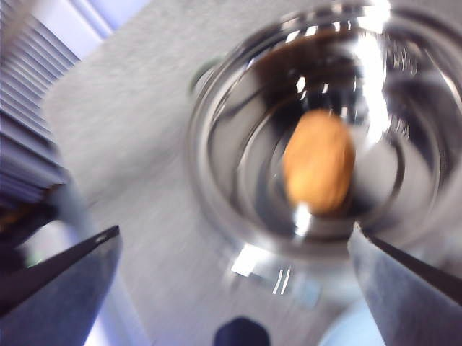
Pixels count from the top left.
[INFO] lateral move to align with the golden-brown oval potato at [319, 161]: Right by 7 centimetres
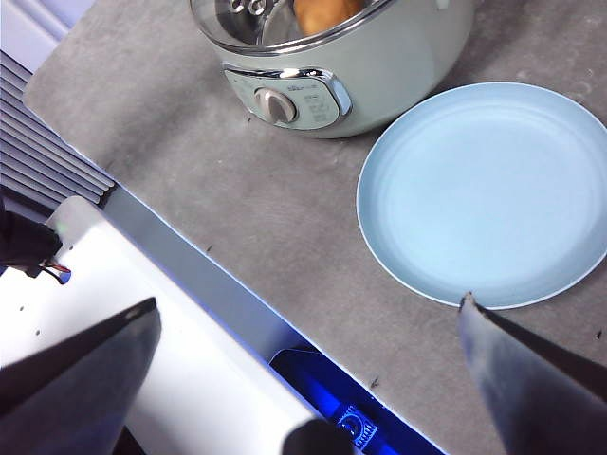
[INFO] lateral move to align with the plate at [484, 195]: Right by 15 centimetres
